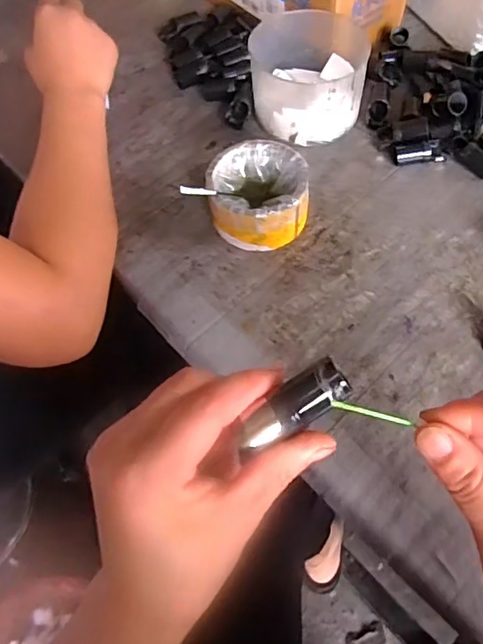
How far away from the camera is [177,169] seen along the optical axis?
49.7 cm

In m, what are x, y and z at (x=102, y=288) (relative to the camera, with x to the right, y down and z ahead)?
(-0.110, -0.029, 0.426)

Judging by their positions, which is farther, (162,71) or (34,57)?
(162,71)

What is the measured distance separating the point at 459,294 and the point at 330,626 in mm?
833

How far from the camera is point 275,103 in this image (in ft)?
1.57

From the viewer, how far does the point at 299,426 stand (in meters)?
0.23

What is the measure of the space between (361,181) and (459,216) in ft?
0.32

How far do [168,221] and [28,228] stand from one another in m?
0.11

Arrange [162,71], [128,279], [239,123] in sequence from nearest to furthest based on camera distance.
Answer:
[128,279] → [239,123] → [162,71]

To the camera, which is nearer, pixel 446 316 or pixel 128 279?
pixel 446 316

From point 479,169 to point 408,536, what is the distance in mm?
332

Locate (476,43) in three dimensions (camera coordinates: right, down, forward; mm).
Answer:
(255, -303, 518)

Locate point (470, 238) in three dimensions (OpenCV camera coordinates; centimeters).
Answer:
(20.2, -7.4, 43.6)

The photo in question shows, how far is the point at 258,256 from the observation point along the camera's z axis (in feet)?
1.46

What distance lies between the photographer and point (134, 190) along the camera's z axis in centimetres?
48.7

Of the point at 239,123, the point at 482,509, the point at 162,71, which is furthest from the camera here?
the point at 162,71

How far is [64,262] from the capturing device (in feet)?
1.30

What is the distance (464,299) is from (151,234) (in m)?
0.27

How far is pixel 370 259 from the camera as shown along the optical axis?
17.15 inches

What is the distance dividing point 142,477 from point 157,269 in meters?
0.26

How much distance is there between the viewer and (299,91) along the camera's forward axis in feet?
1.54

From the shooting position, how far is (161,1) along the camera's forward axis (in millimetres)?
635

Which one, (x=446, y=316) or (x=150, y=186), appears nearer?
(x=446, y=316)
